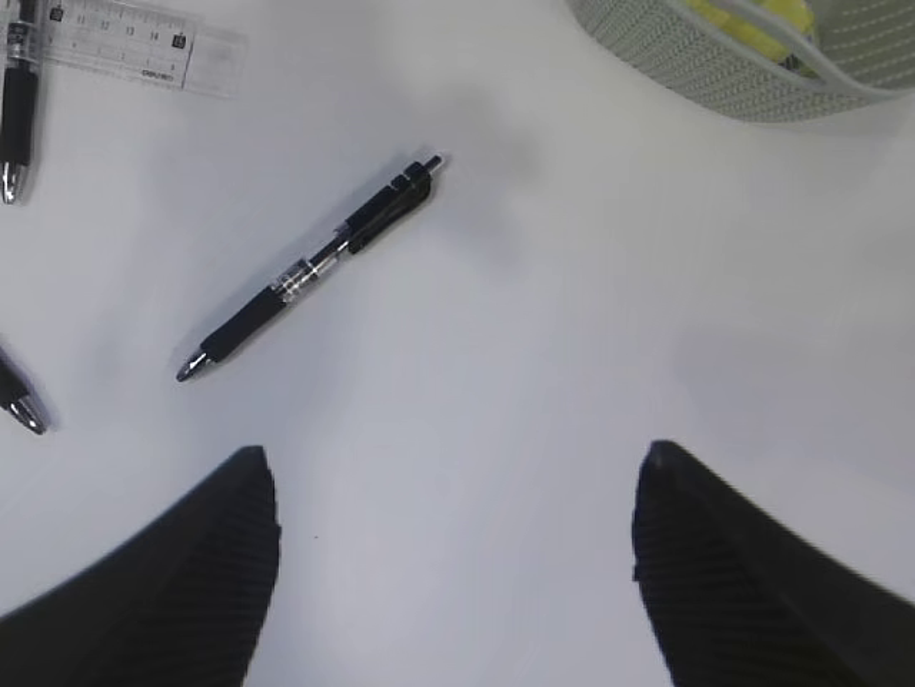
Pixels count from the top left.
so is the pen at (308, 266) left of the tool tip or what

yes

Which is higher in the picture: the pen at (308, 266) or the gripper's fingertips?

The pen at (308, 266) is higher in the picture.

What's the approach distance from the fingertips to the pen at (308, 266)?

Roughly 7.4 inches ahead of the tips.

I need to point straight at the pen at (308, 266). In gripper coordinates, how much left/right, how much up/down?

Move 2.3 inches to the left and 1.3 inches down.

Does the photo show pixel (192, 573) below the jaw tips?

Yes.

